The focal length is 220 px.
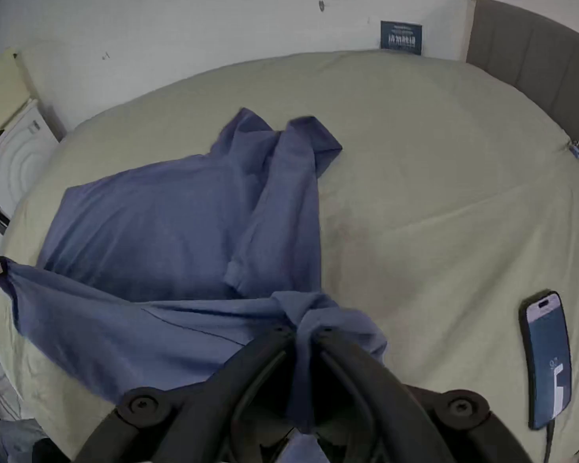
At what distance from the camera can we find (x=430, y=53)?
1.936 feet

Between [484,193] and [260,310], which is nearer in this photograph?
[260,310]

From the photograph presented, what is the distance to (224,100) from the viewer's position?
0.45 m

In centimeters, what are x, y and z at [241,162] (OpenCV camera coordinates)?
(-5.7, -8.0, 25.1)

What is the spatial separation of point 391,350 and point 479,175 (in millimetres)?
249

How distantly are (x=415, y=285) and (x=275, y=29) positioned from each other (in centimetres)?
91.2

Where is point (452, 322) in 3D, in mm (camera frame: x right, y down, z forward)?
(139, 82, 150)

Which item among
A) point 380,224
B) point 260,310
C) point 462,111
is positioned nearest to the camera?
point 260,310

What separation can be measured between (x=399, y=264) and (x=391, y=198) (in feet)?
0.26

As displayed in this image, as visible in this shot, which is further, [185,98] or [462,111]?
[185,98]

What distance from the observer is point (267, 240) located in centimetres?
18.6

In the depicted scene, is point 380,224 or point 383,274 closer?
point 383,274

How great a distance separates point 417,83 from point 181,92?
2.280ft

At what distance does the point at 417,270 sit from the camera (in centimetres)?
18.2

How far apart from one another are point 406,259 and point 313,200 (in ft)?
0.35

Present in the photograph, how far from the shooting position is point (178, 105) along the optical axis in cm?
50.1

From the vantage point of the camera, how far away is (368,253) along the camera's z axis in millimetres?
200

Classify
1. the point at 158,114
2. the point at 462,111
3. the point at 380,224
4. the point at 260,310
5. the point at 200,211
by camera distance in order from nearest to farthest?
the point at 260,310 < the point at 380,224 < the point at 200,211 < the point at 462,111 < the point at 158,114

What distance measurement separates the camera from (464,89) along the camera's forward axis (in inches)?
13.77

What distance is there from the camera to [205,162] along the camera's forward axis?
28.1cm

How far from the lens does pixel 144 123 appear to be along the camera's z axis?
1.599ft

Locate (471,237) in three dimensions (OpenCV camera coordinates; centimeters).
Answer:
(19.0, 0.9, 18.3)

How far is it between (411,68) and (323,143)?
0.49 meters
